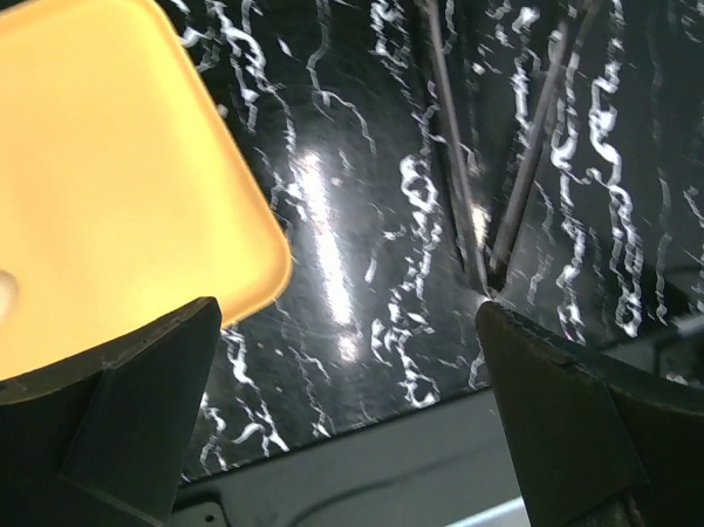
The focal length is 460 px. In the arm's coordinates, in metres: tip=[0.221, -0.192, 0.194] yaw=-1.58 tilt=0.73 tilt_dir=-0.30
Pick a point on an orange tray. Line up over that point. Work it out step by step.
Orange tray: at (124, 211)
Going straight down, the gripper lands at: (286, 235)
Error right in the picture ≈ -0.104 m
Error up in the picture ≈ 0.018 m
Picture right, in the arm's axes = (cos(yaw), sin(yaw)) = (cos(-1.58), sin(-1.58)) = (-0.009, -1.000)
Picture up, in the arm's axes = (-sin(yaw), cos(yaw)) = (1.000, -0.009)
Move = error right × picture right + error up × picture up = -0.104 × (-0.009, -1.000) + 0.018 × (1.000, -0.009) = (0.019, 0.104) m
Target = tip + move = (0.221, -0.192) + (0.019, 0.104) = (0.240, -0.088) m
Length of the move = √(0.019² + 0.104²) = 0.106 m
Lined up before the move (within 0.02 m)? 0.106 ≥ 0.02, so no
